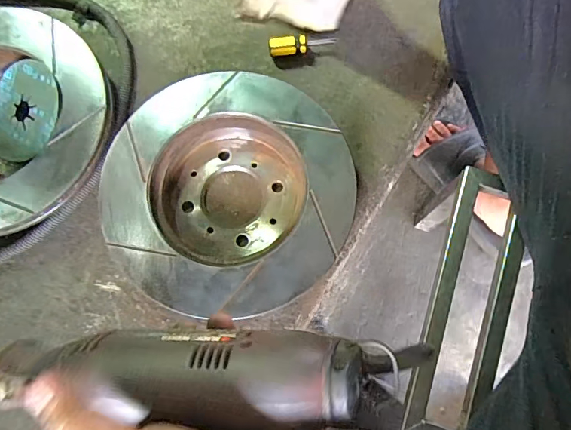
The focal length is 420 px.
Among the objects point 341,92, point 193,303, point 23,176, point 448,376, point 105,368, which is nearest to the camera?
point 105,368

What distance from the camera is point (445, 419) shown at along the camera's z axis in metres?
0.620

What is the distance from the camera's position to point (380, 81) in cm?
49.7

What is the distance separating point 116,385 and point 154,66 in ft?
1.339

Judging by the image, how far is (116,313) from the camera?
438 mm

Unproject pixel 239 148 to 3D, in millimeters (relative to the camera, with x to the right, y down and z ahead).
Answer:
(-52, -75, 471)

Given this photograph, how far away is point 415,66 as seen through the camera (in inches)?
19.53

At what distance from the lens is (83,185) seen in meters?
0.442

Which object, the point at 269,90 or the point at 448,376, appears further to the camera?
the point at 448,376

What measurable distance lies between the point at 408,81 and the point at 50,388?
462 mm

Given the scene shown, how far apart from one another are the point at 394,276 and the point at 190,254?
1.241 feet

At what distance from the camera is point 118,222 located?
1.363 feet

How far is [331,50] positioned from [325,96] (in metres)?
0.061

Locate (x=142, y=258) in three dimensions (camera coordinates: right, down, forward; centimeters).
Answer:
(-13.7, 4.2, 40.4)

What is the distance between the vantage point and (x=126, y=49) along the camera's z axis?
0.510 m

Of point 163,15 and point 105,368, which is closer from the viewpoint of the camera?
point 105,368

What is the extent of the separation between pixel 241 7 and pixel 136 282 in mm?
348

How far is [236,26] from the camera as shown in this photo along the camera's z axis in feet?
1.682

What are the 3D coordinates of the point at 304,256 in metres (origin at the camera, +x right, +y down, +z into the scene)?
(0.019, 0.041, 0.406)

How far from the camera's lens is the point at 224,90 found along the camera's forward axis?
442 millimetres

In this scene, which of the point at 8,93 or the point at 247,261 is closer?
the point at 247,261

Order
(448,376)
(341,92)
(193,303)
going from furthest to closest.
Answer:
(448,376)
(341,92)
(193,303)

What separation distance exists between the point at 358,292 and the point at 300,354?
484mm
